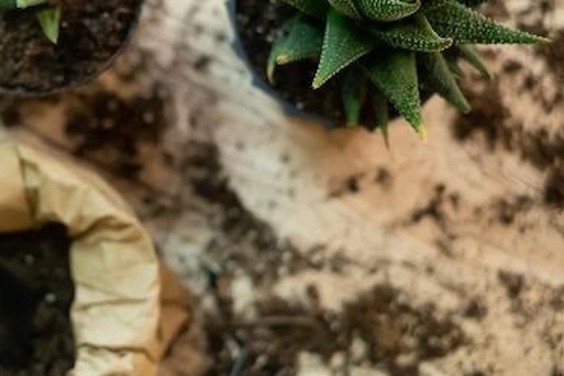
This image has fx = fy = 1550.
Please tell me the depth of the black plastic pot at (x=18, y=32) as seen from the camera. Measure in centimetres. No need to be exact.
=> Approximately 66 cm.
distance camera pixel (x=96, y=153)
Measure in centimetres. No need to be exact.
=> The depth is 70 cm.
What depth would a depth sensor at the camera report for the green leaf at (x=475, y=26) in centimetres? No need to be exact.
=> Around 58 cm.
